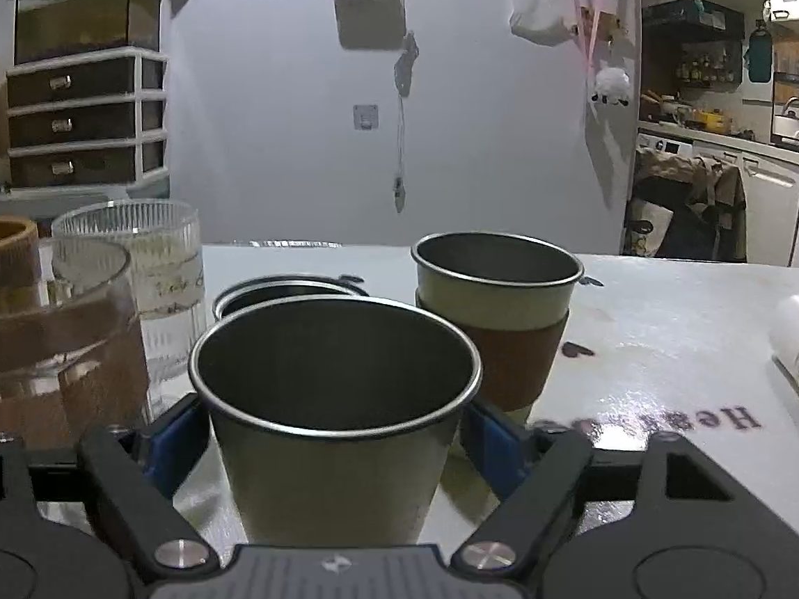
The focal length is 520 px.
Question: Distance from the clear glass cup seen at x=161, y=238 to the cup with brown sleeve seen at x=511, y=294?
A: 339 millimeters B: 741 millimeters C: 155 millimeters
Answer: C

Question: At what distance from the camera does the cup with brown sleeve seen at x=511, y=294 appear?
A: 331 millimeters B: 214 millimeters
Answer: B

